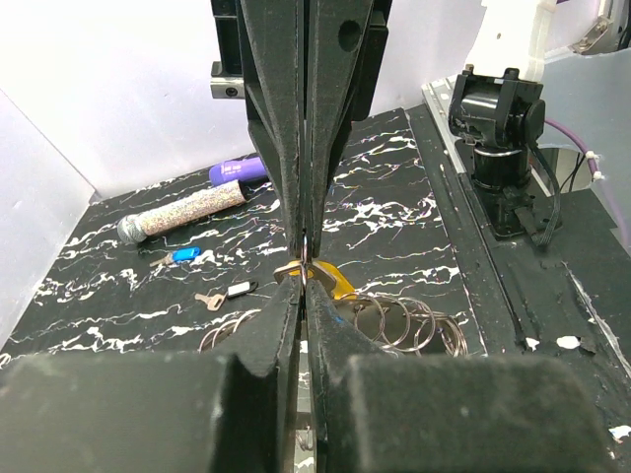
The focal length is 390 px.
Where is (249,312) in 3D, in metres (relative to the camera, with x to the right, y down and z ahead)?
(-0.073, 0.092, 0.483)

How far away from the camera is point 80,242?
75.9cm

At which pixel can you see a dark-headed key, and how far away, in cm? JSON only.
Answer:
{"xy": [233, 289], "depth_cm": 52.1}

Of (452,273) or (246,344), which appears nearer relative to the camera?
(246,344)

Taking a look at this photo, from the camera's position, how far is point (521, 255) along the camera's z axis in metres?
0.418

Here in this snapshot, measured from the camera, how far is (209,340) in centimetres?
47.9

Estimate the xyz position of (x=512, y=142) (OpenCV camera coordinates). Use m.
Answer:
(0.215, -0.103, 0.405)

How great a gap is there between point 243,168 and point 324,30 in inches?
21.55

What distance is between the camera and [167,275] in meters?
0.595

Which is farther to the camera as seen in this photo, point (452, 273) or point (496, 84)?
point (452, 273)

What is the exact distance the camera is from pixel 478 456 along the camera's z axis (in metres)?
0.029

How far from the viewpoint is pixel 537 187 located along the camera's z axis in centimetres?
45.7

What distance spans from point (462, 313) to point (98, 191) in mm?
837

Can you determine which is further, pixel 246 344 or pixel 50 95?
pixel 50 95

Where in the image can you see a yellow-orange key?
(333, 279)

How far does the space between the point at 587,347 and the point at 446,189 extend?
25.6cm

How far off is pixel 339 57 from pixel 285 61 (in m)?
0.019

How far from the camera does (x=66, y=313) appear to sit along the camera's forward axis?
61.7 cm

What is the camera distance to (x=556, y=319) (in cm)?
36.1

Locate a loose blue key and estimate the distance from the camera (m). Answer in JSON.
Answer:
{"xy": [184, 255], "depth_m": 0.607}
